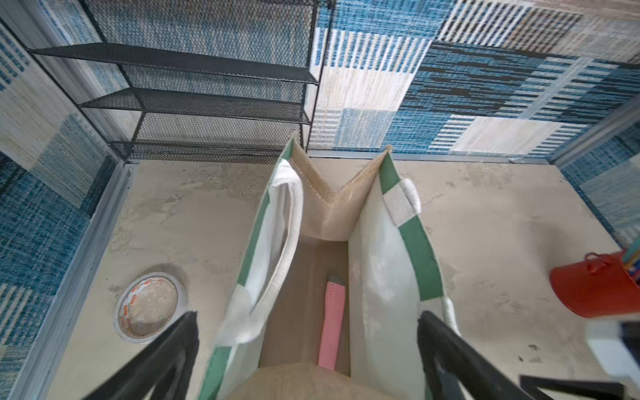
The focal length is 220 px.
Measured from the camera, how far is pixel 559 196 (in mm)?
586

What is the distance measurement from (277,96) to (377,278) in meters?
0.384

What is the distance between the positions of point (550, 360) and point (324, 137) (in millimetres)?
587

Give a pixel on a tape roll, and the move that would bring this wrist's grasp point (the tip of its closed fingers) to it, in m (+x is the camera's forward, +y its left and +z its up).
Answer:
(149, 304), offset (0.257, 0.252, -0.113)

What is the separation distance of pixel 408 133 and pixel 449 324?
19.44 inches

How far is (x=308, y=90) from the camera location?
0.470 metres

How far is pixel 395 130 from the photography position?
0.569 m

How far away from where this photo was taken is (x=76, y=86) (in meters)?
0.381

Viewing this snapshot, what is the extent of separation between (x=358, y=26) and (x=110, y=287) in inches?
22.79

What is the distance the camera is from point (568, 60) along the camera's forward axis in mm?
429

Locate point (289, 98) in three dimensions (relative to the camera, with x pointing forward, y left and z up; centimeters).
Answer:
(48.0, 4.3, 19.2)

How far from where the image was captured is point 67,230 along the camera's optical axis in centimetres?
38.9

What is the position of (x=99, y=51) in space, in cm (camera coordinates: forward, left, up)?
(36.8, 34.6, 22.1)

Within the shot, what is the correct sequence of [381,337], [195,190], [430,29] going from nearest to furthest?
[381,337], [430,29], [195,190]

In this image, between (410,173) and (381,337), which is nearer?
(381,337)

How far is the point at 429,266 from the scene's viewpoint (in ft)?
0.675

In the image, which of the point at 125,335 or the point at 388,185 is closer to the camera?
the point at 388,185

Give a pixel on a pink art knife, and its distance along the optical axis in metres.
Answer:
(332, 328), 0.358 metres

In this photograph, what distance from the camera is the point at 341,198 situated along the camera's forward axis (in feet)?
0.945
